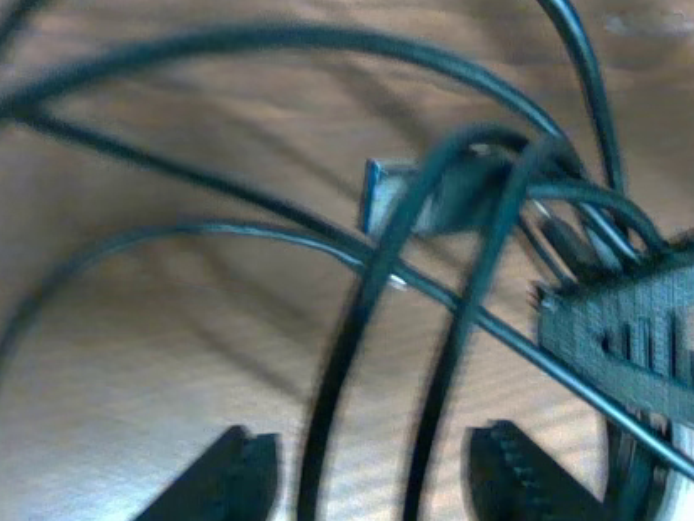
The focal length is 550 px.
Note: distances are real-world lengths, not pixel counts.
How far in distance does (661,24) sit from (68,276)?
366mm

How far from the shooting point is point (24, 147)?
0.196m

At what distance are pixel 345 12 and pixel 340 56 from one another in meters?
0.023

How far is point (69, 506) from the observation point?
0.184 metres

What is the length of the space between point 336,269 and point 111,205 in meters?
0.090

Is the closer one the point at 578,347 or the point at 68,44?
the point at 578,347

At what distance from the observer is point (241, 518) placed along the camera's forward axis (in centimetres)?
8.3

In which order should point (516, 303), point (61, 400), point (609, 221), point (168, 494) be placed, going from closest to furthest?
point (168, 494) → point (609, 221) → point (61, 400) → point (516, 303)

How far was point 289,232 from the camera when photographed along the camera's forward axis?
0.743ft

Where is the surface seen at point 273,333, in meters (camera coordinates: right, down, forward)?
(-0.029, 0.029, 0.217)

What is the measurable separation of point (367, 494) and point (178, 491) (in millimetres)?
168

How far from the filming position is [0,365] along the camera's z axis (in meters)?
0.183

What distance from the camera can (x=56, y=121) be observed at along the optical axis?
0.201 metres

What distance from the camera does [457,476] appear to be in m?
0.236

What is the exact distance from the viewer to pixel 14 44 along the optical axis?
0.201m

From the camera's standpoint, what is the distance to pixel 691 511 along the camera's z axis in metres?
0.281

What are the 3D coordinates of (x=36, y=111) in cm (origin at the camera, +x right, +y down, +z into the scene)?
(-11.2, -5.3, 19.9)

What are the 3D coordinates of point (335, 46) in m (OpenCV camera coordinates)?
(-0.005, -0.095, 0.242)

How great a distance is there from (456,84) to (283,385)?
0.549 feet

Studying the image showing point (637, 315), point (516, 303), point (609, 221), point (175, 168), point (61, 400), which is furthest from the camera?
point (516, 303)

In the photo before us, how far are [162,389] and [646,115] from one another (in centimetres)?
30.4

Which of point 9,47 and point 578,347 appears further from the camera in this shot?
point 9,47

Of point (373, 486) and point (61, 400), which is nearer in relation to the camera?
point (61, 400)
